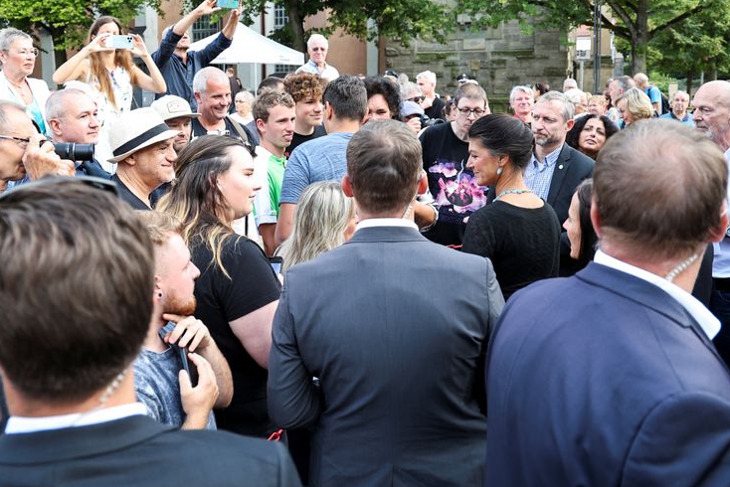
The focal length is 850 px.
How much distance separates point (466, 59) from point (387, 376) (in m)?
32.0

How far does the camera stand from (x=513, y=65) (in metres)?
33.2

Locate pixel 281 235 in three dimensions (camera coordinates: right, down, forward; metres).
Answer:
(-0.50, -0.05, 5.06)

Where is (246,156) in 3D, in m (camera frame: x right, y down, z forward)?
(-0.50, -0.37, 3.57)

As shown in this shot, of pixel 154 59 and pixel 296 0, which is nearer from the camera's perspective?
pixel 154 59

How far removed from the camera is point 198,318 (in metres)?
3.20

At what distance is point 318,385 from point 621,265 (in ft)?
4.22

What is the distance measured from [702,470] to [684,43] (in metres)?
35.7

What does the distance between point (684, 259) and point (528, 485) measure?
2.02 ft

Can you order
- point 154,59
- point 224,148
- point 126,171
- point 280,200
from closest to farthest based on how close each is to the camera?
point 224,148, point 126,171, point 280,200, point 154,59

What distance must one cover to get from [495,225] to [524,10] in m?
26.8

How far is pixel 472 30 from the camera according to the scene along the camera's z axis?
3057cm

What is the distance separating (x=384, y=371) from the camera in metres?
2.63

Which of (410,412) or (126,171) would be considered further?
(126,171)

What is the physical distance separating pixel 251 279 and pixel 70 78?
13.3 feet

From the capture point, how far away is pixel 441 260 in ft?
8.81

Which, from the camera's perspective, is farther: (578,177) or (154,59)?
(154,59)

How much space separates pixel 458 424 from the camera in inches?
107

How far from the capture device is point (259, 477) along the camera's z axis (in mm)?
1400

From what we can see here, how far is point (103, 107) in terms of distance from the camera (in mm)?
6196

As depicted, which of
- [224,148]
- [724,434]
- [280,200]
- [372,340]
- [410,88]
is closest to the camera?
[724,434]

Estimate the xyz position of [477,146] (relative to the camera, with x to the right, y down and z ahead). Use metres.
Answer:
(0.61, -0.53, 4.61)

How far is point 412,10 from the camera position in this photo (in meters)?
30.0
